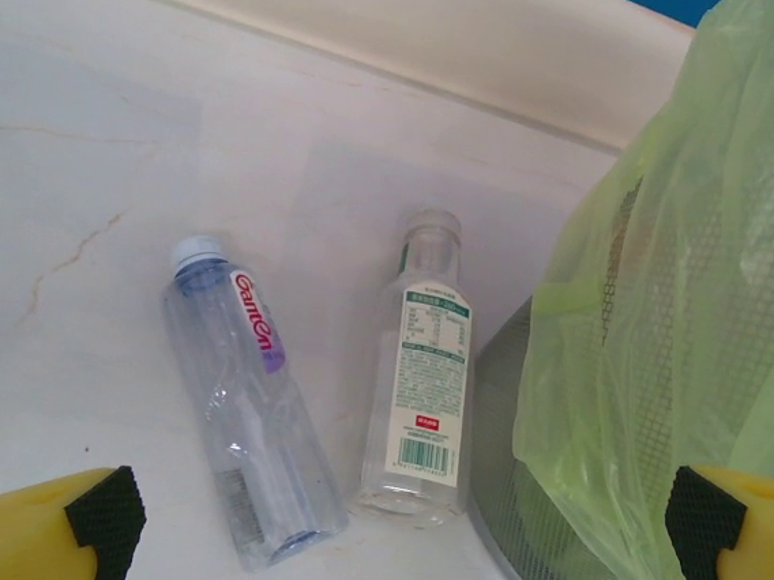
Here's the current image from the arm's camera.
Q: Say how far the tool tip is from the white-green label near (428, 396).
A: The straight-line distance between the gripper tips and the white-green label near (428, 396) is 188 mm.
